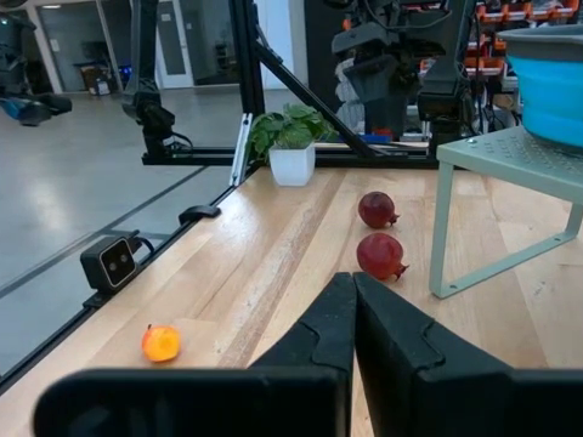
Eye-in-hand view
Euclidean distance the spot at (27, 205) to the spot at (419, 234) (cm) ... 324.5
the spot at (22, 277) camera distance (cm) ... 203.8
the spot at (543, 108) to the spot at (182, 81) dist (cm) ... 535.8
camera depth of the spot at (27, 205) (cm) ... 296.1
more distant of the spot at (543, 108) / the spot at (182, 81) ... spot at (182, 81)
